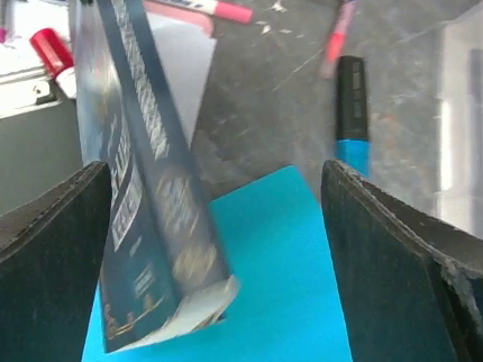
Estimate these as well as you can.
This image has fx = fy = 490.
Image-space vertical direction of the teal notebook seen at [278, 341] relative to the blue highlighter seen at [351, 69]: up or down?
(1) down (2) up
1
What's the horizontal direction, as seen in this image, that the teal notebook seen at [278, 341] should be moved to line up with the gripper?
(1) left (2) right
1
gripper close to the blue highlighter seen at [351, 69]: should it move right or left to back off?
(1) left (2) right
1
Will moving the gripper forward by 12cm undershoot the blue highlighter seen at [351, 69] at the fingertips?
(1) No (2) Yes
2
